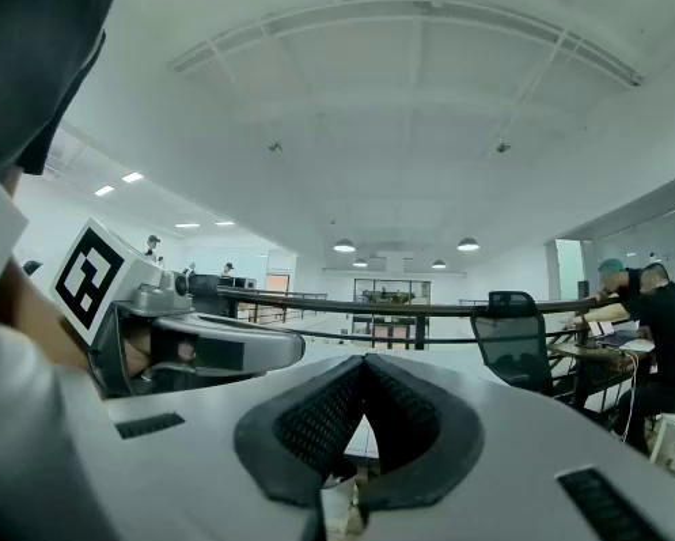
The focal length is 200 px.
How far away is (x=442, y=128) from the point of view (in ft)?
7.841

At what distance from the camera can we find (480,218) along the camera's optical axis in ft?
14.940

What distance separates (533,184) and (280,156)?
16.247 ft

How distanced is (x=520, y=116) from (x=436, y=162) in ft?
5.290

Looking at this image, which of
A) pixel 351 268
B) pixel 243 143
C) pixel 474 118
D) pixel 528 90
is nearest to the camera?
pixel 528 90

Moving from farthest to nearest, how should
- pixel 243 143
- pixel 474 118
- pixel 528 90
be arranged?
pixel 243 143 > pixel 474 118 > pixel 528 90

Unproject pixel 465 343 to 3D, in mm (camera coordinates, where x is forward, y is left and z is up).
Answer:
(1164, -824, -499)

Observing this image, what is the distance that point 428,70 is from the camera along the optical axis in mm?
1584

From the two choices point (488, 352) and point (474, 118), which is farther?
point (474, 118)

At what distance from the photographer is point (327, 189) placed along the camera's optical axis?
4.409 metres

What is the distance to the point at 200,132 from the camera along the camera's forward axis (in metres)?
2.799

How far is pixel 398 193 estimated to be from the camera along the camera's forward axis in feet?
13.861

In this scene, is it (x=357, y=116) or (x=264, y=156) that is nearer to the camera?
(x=357, y=116)

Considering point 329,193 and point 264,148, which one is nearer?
point 264,148

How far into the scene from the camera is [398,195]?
4.281 m

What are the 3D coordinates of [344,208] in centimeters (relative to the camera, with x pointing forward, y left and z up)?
(512.5, -15.3, 158.8)

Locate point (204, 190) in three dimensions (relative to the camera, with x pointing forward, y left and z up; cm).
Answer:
(332.3, 245.9, 138.0)

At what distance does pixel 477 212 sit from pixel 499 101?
3176 millimetres

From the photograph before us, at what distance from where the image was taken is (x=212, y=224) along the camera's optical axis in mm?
6148

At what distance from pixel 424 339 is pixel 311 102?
3151 mm

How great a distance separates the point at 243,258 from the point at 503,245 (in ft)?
23.603

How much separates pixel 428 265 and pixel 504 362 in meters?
5.830

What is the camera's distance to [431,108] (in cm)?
210.8
